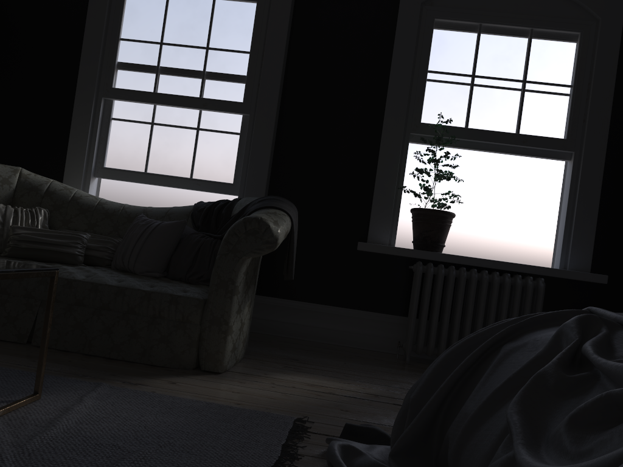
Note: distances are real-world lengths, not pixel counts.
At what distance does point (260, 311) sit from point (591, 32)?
12.0 ft

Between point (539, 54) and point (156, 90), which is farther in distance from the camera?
point (156, 90)

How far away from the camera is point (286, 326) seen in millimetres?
4745

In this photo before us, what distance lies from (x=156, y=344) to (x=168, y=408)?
0.82m

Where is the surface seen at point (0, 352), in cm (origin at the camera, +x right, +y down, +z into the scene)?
(-170, 59, 294)

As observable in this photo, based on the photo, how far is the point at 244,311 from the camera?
342cm

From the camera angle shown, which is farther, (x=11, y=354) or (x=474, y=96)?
(x=474, y=96)

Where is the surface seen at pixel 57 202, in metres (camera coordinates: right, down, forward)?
(-2.01, -0.33, 4.27)

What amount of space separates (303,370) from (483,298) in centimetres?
163

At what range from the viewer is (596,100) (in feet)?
14.6

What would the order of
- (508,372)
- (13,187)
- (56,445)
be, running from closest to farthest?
(508,372), (56,445), (13,187)

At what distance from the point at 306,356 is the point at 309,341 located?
26.4 inches

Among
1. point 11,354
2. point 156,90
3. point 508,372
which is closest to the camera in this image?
point 508,372

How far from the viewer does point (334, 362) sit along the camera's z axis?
3.93 meters

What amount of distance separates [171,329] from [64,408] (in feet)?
3.28

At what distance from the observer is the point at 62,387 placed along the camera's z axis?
8.14 ft

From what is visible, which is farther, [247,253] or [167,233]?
[167,233]

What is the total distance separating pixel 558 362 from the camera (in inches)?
54.6

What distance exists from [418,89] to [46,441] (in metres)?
3.87

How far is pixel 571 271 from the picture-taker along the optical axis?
429 cm

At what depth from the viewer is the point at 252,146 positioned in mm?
4708

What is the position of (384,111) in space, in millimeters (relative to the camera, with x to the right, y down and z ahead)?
(646, -1170, 4754)

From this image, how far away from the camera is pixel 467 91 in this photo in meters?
4.61
